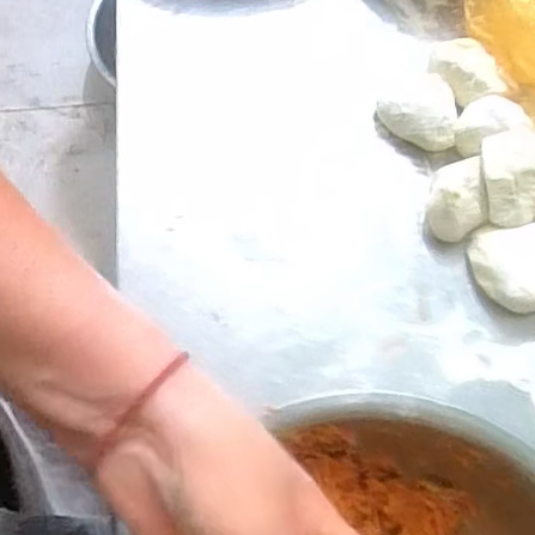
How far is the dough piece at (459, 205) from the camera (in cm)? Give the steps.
Edges: (456, 161), (456, 244)
Physical size ≈ 5.4 cm
Size in the image = 244 − 161 = 83 px
Focal length ≈ 680 px
Depth = focal length × physical size ÷ size in the image = 680 × 5.4 ÷ 83 = 44.2 cm
